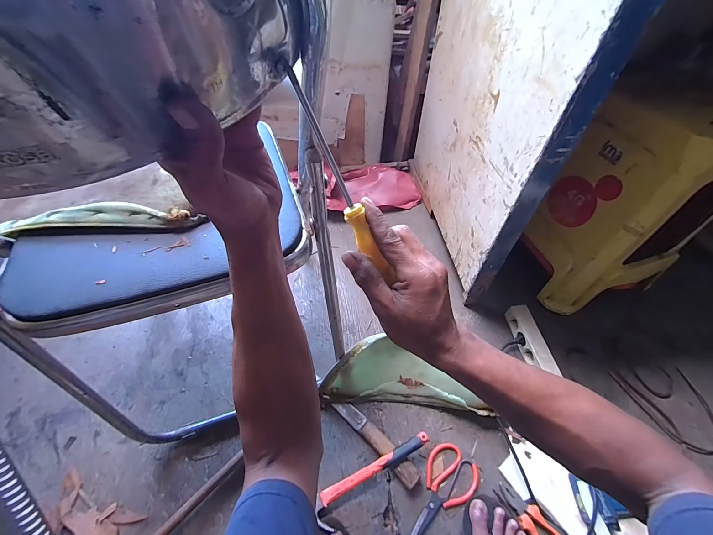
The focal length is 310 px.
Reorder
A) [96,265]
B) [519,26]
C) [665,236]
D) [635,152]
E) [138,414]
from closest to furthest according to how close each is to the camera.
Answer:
[96,265], [519,26], [635,152], [138,414], [665,236]

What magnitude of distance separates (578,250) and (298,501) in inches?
31.38

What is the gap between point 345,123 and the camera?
1212mm

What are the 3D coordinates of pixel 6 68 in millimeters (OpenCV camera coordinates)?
(-149, -85, 134)

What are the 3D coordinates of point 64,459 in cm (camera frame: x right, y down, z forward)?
(-56.5, 37.2, 60.5)

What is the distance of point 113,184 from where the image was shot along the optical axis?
430mm

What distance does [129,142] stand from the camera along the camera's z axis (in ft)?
0.627

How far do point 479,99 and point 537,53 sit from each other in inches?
7.09

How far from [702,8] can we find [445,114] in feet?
1.939

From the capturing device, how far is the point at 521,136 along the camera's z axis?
54.5cm

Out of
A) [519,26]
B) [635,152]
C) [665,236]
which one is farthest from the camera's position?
[665,236]

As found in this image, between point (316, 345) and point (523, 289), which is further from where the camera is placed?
point (523, 289)

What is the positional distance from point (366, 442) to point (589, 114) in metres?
0.696

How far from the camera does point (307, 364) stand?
1.057 ft

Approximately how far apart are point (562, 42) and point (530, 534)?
0.817 m

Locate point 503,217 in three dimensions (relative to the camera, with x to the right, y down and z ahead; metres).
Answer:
(0.291, -0.100, 0.620)

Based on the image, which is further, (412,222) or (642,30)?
(412,222)

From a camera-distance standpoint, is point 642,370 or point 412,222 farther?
point 412,222

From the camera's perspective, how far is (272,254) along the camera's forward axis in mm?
287

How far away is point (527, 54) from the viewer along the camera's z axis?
0.513 m

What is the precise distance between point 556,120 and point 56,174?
57.5 centimetres

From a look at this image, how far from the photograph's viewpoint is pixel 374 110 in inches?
46.12

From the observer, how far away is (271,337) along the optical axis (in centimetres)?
29.2
